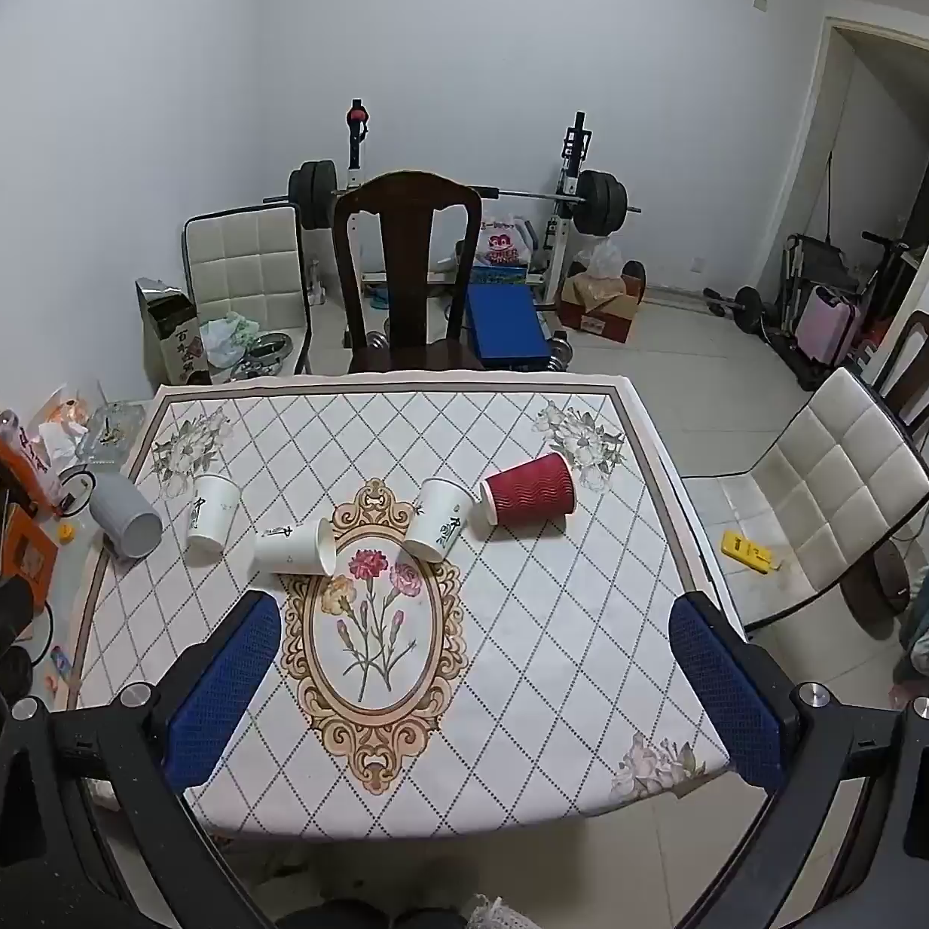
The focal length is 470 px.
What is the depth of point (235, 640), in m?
0.081
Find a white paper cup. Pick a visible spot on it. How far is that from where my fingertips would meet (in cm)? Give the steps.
Where the fingertips would meet: at (478, 589), depth ≈ 12.9 cm
White paper cup: at (442, 505), depth ≈ 56.9 cm
Forward = object depth − fingertip depth = 56.9 − 12.9 = 44.0 cm
Right of the fingertips ≈ -4.1 cm
Down from the fingertips ≈ 1.8 cm
Straight-line distance = √(forward² + right² + down²) = √(44.0² + (-4.1)² + 1.8²) = 44.2 cm
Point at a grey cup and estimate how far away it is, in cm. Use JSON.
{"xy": [132, 526], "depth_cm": 49.3}
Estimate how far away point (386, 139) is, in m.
1.840
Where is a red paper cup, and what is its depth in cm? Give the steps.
Pixel: (530, 491)
Edges: (482, 505), (572, 479)
Size in pixels = √((572 − 482)² + (505 − 479)²) = 94 px
Real size ≈ 11.9 cm
Depth = focal length × real size / size in pixels = 470 × 11.9 / 94 = 59.5 cm
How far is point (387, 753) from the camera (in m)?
0.421
